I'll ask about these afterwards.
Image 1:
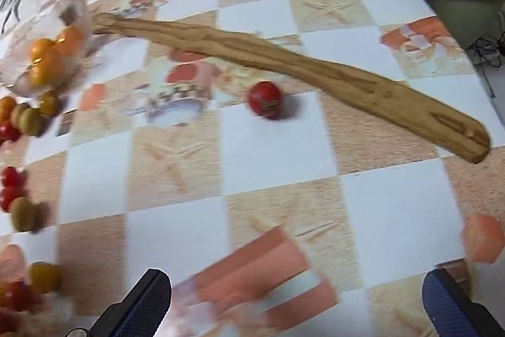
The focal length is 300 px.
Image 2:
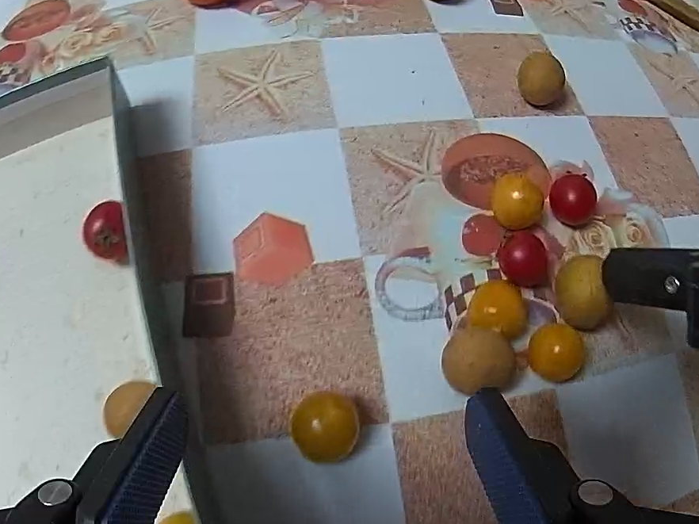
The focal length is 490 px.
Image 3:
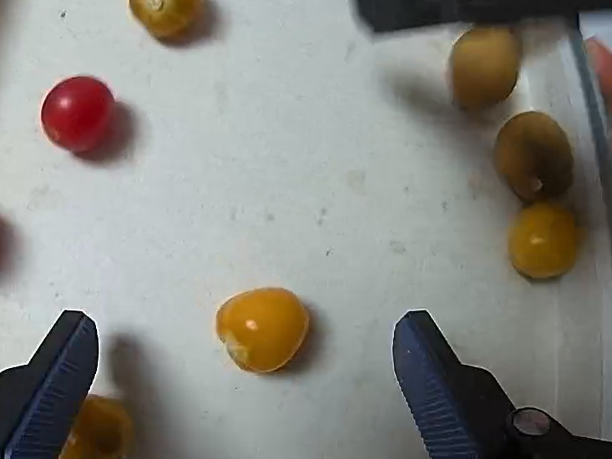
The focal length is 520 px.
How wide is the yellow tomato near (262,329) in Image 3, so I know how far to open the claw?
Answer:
The yellow tomato near (262,329) in Image 3 has a width of 22 mm.
